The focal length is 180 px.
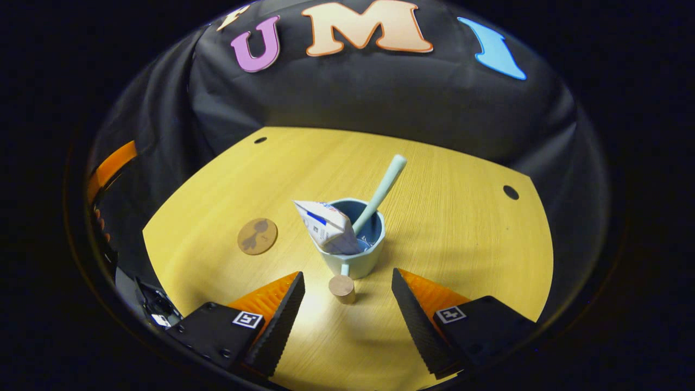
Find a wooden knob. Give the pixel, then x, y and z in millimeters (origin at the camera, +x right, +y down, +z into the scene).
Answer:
[342,288], at (-5, 83, 129)

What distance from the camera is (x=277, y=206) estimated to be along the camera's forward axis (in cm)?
33.0

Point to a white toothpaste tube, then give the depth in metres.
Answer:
(326, 225), 0.108 metres

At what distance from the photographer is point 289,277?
0.410 ft

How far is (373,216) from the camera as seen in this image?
192 mm

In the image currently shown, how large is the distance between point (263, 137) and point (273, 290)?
67.0cm

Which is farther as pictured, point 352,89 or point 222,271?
point 352,89

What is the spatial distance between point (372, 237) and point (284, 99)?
61.6 cm

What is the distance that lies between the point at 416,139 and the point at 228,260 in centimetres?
59.3

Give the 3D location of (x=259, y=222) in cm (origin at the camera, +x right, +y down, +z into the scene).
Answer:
(-16.9, 4.8, 30.2)

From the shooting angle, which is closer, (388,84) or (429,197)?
(429,197)

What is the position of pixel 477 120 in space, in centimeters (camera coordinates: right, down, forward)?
(36.5, -25.4, 33.8)

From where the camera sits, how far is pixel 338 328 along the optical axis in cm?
16.9

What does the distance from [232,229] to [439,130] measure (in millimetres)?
598

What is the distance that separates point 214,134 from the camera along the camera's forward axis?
0.70 m

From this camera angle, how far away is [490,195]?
0.983ft

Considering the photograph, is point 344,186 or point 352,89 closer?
point 344,186

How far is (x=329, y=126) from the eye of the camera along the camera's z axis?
1.823ft

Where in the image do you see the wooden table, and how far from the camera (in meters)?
(461, 227), 0.257 meters

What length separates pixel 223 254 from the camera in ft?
0.83

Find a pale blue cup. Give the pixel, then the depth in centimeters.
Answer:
(357, 259), 15.2 centimeters

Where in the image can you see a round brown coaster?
(257,236)

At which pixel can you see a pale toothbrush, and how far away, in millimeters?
[380, 193], 164 millimeters
